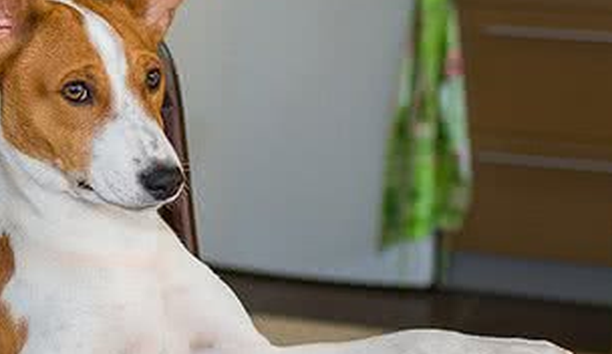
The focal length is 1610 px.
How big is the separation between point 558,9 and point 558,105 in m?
0.26

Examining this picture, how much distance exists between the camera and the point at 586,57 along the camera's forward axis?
14.3 ft

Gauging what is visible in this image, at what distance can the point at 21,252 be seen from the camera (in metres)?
1.52

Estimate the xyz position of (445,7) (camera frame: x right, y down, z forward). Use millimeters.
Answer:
(374, -456, 4351)

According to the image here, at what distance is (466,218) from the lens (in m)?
4.57

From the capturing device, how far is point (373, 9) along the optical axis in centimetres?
439

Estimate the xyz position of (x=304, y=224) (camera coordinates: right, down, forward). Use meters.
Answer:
(0.00, 0.14, 4.61)

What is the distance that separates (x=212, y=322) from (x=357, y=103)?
2.89 metres

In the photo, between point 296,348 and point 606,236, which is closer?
point 296,348

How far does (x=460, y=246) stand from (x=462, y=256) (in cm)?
4

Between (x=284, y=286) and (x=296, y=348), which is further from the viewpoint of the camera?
(x=284, y=286)

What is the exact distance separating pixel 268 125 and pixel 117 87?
10.0 feet

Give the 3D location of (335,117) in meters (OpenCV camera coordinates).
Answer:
(0.08, -0.17, 4.51)

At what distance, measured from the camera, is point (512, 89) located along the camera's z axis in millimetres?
4441

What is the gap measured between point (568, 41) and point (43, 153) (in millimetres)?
3038

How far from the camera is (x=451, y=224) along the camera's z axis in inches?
175

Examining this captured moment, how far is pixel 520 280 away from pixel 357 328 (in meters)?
0.61

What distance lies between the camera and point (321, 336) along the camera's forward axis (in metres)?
4.18

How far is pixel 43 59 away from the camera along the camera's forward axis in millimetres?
1493

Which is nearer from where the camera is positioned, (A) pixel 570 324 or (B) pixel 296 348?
(B) pixel 296 348

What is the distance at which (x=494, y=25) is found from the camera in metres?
4.41
